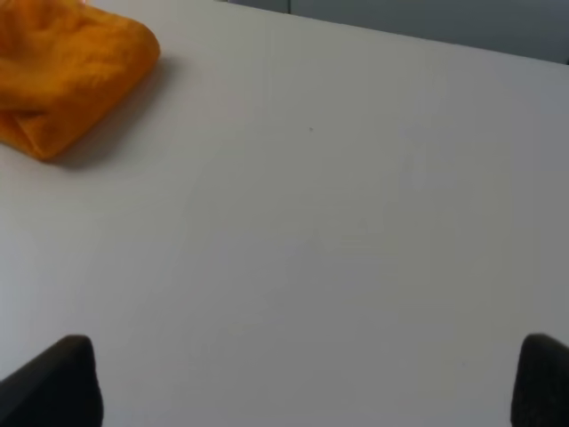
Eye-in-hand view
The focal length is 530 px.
How far does the camera sit from the towel at x=62, y=75? Reply in plain English.
Answer:
The camera sees the towel at x=62, y=75 at a depth of 498 millimeters.
hey which is further back, point x=14, y=259 or point x=409, y=95
Reply in plain English.
Answer:
Comparing point x=14, y=259 with point x=409, y=95, the object at greater depth is point x=409, y=95.
Figure out whether point x=17, y=214 or point x=197, y=25 is nearer the camera. Reply in plain English.
Answer:
Out of point x=197, y=25 and point x=17, y=214, closest to the camera is point x=17, y=214.
depth check: point x=239, y=316 beyond point x=352, y=170? Write 1 for yes and 0 for no.
Answer:
0
Estimate the distance between the camera and point x=479, y=171. Reply in plain English.
Answer:
The distance between the lens and point x=479, y=171 is 497 millimeters.
